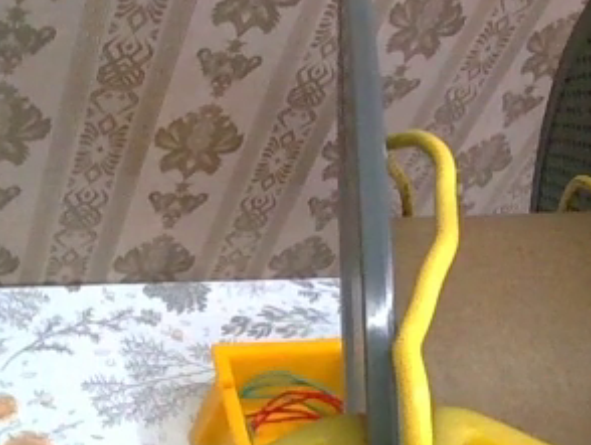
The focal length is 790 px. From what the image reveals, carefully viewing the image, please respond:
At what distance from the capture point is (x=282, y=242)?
723 mm

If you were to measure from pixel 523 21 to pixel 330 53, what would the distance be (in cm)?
16.8

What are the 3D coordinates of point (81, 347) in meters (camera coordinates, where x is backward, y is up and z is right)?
(-0.629, -0.094, -0.162)

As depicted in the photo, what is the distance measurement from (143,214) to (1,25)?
201 millimetres

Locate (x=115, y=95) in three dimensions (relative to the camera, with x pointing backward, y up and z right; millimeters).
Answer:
(-545, 87, -122)

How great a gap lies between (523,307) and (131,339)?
1.815 feet

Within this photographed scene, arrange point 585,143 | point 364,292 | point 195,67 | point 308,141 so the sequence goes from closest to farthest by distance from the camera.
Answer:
point 364,292
point 585,143
point 195,67
point 308,141

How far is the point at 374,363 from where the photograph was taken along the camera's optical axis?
3.12 inches

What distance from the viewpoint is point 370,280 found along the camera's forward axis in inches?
3.18

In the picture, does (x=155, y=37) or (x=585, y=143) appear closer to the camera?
(x=585, y=143)

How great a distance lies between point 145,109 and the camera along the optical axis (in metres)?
0.562

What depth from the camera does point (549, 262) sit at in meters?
0.135

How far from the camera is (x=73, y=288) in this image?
26.23 inches

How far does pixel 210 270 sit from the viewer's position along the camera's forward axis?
71.8 cm

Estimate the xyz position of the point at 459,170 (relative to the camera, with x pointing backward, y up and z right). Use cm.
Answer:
(-72.9, 5.0, 15.5)

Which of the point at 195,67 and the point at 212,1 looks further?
the point at 195,67

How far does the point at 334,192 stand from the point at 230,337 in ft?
0.502

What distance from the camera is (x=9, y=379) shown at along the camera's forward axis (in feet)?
1.937

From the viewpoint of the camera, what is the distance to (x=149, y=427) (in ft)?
1.972

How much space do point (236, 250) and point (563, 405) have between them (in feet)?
1.946

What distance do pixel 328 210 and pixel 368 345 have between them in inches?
24.81

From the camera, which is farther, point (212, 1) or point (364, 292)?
point (212, 1)

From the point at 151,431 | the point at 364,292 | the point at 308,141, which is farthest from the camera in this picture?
the point at 308,141
